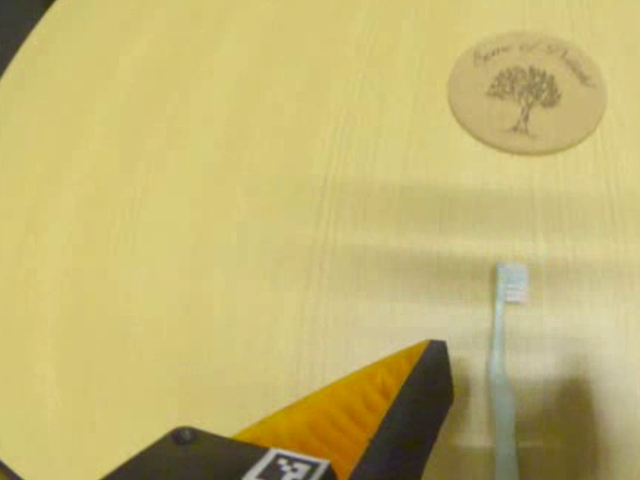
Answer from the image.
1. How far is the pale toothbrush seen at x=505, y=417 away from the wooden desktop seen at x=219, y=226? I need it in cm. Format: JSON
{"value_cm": 18.4}
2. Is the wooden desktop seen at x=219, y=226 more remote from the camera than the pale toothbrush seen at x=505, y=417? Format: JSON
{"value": true}
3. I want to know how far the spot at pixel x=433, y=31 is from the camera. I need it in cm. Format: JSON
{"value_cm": 26.7}
